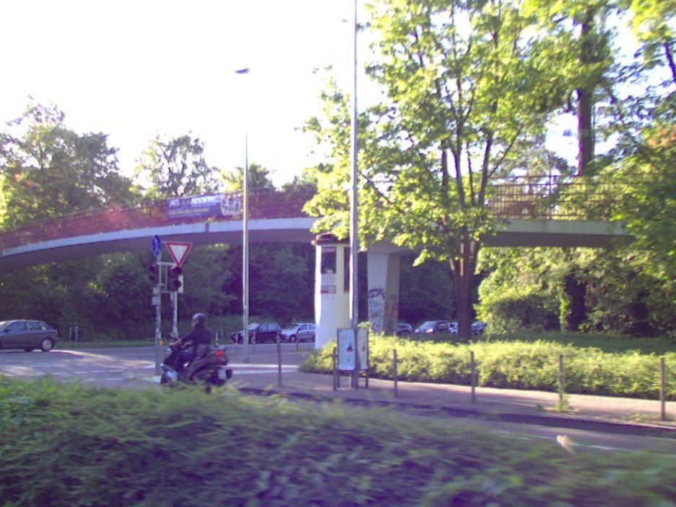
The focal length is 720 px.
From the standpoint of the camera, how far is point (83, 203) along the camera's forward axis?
5655 cm

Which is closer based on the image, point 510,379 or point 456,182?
point 510,379

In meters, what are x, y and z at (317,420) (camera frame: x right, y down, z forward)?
(-0.35, 2.69, 11.78)

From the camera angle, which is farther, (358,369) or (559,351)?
(559,351)

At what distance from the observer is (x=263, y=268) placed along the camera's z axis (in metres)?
64.8

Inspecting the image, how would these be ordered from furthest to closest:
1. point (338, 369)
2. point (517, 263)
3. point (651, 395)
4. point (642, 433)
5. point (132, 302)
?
1. point (132, 302)
2. point (517, 263)
3. point (338, 369)
4. point (651, 395)
5. point (642, 433)

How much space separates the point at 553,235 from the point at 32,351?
70.8 feet

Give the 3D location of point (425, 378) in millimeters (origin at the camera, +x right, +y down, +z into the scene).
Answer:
(2004, 2823, 16798)

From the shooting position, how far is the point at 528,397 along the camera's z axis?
1414cm

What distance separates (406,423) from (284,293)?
49715mm

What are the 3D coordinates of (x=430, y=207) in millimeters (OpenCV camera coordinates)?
(2534, -1249, 20619)

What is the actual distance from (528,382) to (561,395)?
808 millimetres

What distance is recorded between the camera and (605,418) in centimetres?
1145

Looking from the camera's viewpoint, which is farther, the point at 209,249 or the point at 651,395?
the point at 209,249

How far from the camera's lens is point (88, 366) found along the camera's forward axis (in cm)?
2656

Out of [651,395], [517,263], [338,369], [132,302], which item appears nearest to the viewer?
[651,395]

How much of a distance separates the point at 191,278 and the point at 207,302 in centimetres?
230

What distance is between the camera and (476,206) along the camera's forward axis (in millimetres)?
18596

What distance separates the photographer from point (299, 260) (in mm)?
71652

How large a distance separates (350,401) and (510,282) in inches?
946

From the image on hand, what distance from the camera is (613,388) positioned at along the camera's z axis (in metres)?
14.1

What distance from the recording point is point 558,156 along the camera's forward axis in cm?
3549

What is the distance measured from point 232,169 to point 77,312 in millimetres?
24969
